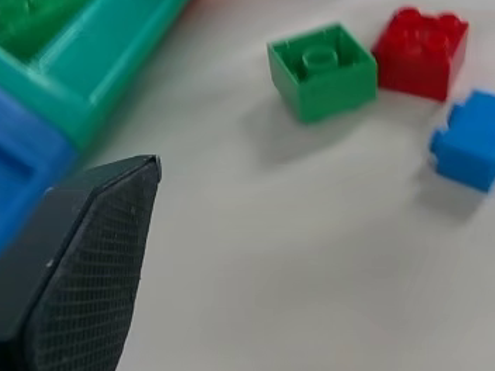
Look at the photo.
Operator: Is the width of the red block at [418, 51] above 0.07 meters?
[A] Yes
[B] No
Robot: B
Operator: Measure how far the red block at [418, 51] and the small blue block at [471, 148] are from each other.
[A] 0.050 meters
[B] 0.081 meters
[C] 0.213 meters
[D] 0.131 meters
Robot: A
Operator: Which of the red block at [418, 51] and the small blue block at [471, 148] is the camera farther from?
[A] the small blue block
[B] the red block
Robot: B
